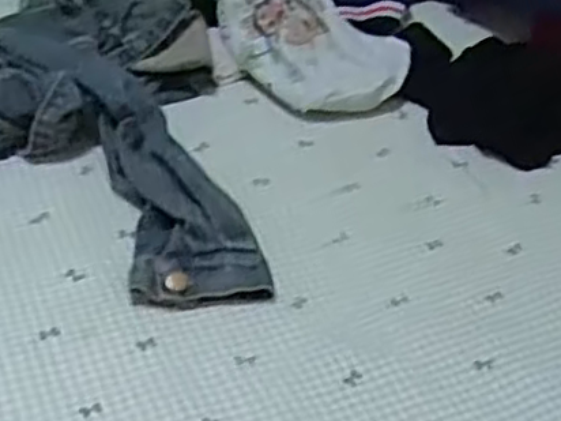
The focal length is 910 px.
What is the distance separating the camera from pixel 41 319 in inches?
25.24

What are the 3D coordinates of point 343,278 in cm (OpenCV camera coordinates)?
(4.9, 5.3, 71.1)

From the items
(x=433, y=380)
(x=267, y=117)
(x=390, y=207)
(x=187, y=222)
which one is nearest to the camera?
(x=433, y=380)

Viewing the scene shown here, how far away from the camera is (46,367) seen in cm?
61.0

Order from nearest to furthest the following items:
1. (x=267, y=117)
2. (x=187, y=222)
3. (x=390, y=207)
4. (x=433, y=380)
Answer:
(x=433, y=380) → (x=187, y=222) → (x=390, y=207) → (x=267, y=117)

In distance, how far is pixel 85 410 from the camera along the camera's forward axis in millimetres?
585

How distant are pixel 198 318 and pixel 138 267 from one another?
61 mm

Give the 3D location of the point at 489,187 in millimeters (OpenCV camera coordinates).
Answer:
(190, -21, 822)

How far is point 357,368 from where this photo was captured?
636 millimetres

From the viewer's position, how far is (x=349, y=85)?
2.859 feet

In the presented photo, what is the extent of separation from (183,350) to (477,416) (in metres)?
0.20

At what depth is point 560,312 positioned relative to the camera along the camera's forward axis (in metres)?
0.69

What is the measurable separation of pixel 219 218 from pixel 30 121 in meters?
0.20

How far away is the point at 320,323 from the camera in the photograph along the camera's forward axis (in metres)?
0.67

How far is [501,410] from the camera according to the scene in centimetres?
61.3

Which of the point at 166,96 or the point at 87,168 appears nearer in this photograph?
the point at 87,168

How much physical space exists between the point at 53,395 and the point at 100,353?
4.3 cm

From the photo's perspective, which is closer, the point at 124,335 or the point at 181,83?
the point at 124,335

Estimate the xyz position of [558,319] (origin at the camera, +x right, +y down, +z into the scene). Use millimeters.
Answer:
(211, 82, 687)

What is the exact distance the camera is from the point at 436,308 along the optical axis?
69.1 centimetres

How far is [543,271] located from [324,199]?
0.630 ft

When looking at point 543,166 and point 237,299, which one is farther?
point 543,166

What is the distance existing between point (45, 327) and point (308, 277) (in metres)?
0.20
